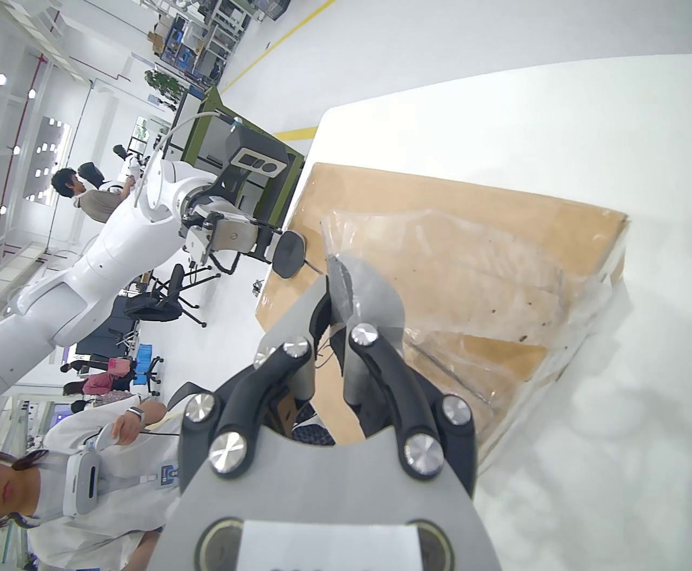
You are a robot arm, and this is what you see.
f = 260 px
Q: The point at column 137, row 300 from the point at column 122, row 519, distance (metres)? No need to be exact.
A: 2.4
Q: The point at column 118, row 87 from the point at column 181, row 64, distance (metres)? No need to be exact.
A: 1.6
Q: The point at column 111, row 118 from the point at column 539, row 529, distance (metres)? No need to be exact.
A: 7.3
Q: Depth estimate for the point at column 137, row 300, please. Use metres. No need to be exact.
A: 2.5
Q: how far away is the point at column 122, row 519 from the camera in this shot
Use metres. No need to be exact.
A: 0.6
